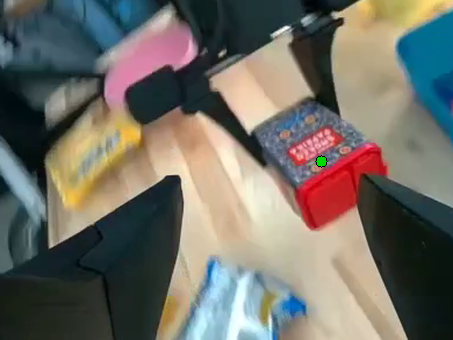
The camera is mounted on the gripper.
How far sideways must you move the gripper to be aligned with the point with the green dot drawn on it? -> 41 mm to the right
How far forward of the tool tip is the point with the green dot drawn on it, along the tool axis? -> 137 mm
